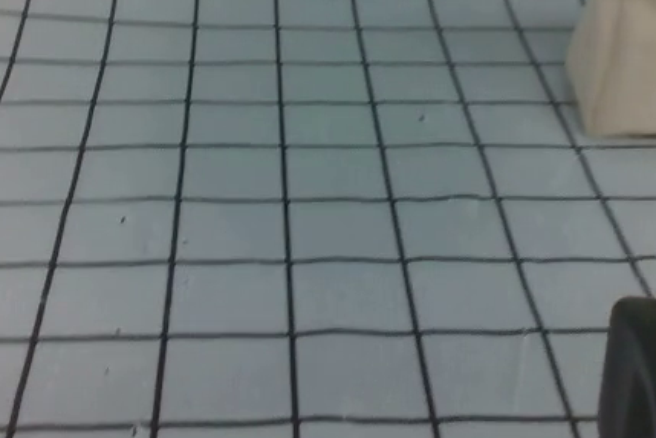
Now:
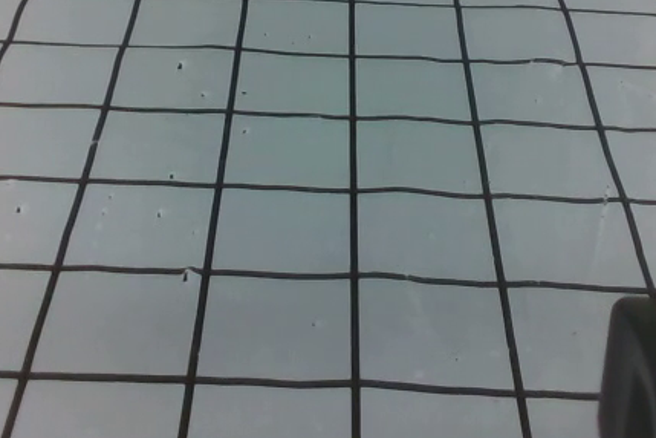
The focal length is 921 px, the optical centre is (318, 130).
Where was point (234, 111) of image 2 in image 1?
[176, 261]
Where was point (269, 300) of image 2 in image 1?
out of view
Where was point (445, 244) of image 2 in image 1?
[380, 383]
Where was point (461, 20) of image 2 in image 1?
[385, 160]
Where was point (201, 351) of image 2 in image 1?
out of view
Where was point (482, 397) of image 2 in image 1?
out of view
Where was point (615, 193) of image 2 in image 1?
[533, 324]
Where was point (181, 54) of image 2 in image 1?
[124, 207]
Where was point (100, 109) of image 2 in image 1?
[47, 266]
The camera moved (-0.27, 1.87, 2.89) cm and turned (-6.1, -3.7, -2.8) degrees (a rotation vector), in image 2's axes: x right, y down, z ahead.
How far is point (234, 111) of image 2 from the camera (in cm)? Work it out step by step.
Match in image 1: (176, 261)
Lens distortion: small
Corrected for the turn = (176, 261) rotated by (6.1, 3.7, 2.8) degrees = (234, 156)
Parallax in y = 156 - 111 = 45 px
Pixels from centre = 156 - 130 = 26 px
Depth = (focal length × move down - pixels from centre × move ahead) / parallax = (921 × 1.87 - 26 × 2.89) / 45 = (1722.27 - 75.14) / 45 = 1647.13 / 45 = 36.6 cm
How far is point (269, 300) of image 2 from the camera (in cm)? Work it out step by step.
Match in image 1: out of view, so can't triangulate
Depth ≈ 30.0 cm
